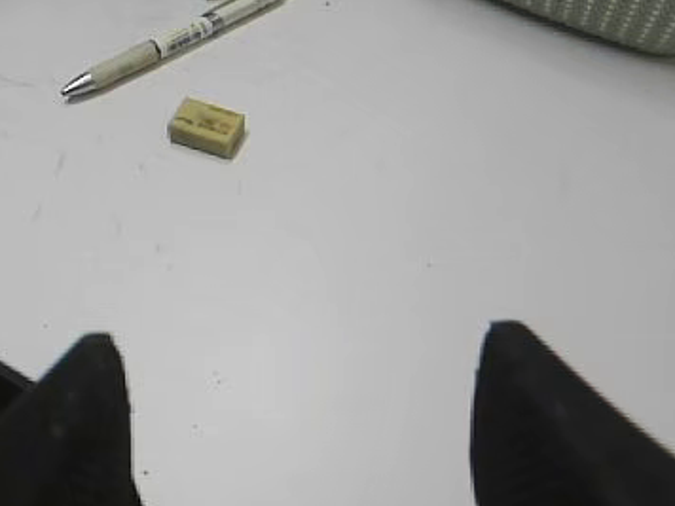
<question>how far between point (670,86) and point (495,315)
A) 18 cm B) 8 cm C) 2 cm D) 4 cm</question>
<answer>A</answer>
<question>Tell me how far into the scene the white pen at (181,38) sits, measured from the camera.
A) 48 cm B) 78 cm C) 18 cm D) 29 cm</question>
<answer>A</answer>
<question>What margin of depth does point (670,86) have over point (306,323)?
A) 70 cm B) 36 cm C) 10 cm D) 19 cm</question>
<answer>C</answer>
